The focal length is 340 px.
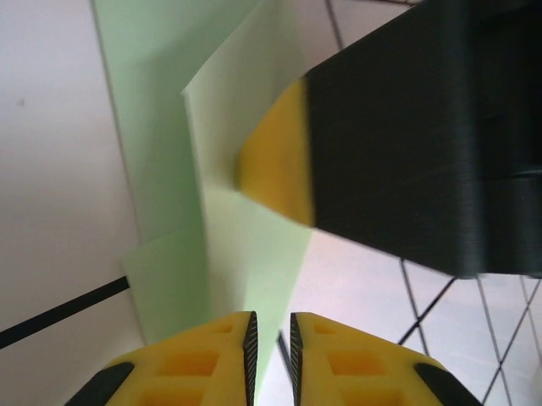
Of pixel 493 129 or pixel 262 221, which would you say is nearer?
pixel 493 129

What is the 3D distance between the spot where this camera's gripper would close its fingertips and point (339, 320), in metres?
0.078

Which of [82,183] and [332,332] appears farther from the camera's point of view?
[82,183]

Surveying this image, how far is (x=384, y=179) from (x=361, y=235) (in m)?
0.013

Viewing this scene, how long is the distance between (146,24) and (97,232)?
2.90 inches

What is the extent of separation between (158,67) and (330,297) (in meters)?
0.122

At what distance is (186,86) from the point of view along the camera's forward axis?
4.84 inches

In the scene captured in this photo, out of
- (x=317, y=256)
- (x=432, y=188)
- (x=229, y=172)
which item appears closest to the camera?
(x=432, y=188)

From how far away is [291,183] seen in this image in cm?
8.2

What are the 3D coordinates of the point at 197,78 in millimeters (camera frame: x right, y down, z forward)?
(-27, -48, 126)

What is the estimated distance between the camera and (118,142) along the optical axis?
0.348ft

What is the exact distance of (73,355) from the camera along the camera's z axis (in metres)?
0.092

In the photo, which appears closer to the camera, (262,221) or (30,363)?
(30,363)

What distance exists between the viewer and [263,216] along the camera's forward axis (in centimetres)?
14.0

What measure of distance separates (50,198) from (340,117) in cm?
8.1

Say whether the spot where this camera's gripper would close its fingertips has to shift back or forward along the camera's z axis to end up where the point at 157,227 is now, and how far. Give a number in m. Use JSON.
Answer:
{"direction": "forward", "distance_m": 0.017}

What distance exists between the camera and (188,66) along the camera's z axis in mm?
125

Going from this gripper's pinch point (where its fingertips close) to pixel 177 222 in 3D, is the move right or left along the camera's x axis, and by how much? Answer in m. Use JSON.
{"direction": "left", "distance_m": 0.033}

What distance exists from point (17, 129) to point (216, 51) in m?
0.076

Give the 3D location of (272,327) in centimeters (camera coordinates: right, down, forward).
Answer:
(0.1, 5.0, 13.6)

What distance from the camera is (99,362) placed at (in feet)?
0.316

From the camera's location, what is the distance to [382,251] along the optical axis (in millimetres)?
71

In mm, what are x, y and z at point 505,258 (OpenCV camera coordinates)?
(48, 11, 68)

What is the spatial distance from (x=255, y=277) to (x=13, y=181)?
0.085m

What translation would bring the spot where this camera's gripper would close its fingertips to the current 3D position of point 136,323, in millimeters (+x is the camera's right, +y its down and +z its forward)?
(-43, 3, 10)

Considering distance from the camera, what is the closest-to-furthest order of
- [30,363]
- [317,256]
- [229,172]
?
[30,363] → [229,172] → [317,256]

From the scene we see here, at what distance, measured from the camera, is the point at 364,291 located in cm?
17.6
